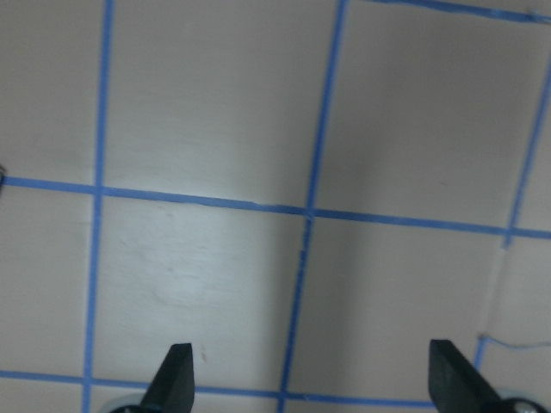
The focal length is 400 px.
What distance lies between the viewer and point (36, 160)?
44.0cm

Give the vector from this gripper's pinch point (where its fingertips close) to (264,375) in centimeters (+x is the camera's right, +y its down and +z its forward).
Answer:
(-2.9, 15.2, 33.9)

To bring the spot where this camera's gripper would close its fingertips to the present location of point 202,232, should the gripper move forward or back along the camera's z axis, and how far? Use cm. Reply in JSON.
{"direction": "forward", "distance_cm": 30.2}

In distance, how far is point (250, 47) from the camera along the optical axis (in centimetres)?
42.7

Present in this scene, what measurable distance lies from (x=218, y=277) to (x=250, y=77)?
232 mm

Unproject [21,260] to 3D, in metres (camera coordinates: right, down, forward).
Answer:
(-0.296, 0.060, 0.460)

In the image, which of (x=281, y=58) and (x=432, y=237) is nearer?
(x=281, y=58)

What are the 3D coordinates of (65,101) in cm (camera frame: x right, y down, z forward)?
(-22.8, -11.5, 43.0)

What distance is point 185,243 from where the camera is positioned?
46.4 cm

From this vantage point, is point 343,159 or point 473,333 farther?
point 473,333

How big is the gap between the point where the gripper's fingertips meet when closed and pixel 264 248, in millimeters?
310

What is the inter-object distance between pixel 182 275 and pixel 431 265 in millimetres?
299

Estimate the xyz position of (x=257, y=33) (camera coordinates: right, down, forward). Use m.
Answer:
(-0.021, -0.185, 0.425)

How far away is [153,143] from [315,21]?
219mm

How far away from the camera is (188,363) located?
0.453ft

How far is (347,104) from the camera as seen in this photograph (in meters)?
0.442

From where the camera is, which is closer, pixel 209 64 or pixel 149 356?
pixel 209 64

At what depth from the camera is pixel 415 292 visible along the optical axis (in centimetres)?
48.7

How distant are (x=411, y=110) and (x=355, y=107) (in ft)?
0.204

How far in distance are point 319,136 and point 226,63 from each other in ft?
0.420

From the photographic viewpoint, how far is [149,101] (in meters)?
0.433

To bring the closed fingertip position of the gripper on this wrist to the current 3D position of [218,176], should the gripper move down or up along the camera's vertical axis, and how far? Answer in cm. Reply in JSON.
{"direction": "up", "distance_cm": 9.3}

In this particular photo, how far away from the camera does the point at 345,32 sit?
1.403 ft

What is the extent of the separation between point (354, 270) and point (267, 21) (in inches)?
11.70

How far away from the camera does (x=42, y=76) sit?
424 mm
